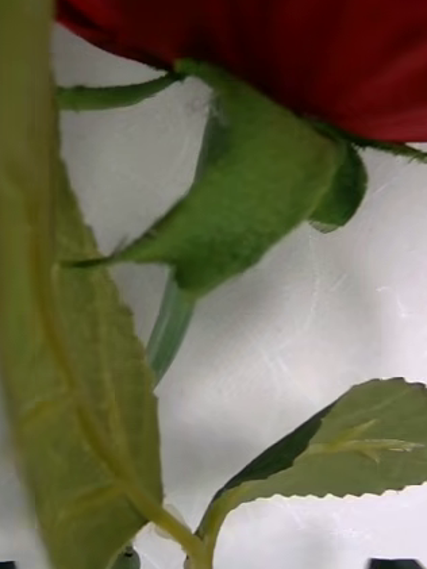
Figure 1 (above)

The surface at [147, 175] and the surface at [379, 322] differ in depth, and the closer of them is the surface at [147, 175].
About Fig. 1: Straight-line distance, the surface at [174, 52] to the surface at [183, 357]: 5.2 cm.
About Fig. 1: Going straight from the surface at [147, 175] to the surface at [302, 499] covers 8.0 cm.
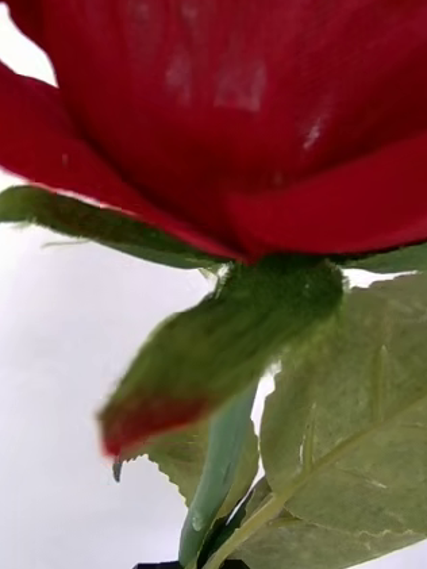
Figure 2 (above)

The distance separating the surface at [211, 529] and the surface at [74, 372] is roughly 11.9 cm.
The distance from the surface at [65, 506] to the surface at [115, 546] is 2.6 cm.
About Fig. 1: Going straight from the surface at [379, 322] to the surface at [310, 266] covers 2.0 cm.
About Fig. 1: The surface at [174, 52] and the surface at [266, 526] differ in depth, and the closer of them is the surface at [174, 52].
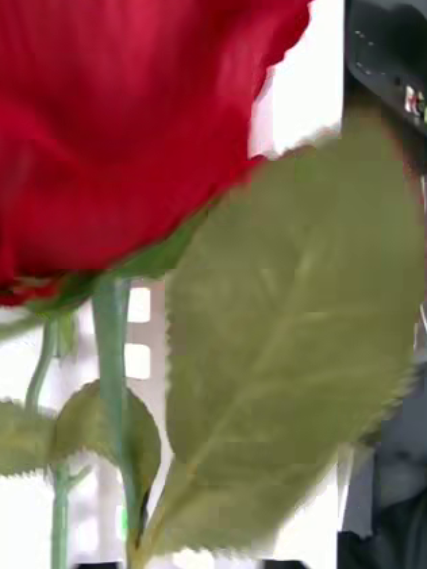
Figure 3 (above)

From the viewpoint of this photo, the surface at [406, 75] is 152.7 cm away.
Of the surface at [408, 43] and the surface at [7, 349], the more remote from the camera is the surface at [408, 43].
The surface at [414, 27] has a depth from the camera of 158.0 cm.
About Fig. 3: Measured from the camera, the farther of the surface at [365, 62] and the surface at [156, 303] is the surface at [365, 62].
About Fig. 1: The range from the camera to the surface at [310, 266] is 10.0 cm.
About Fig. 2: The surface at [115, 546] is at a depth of 20.4 cm.
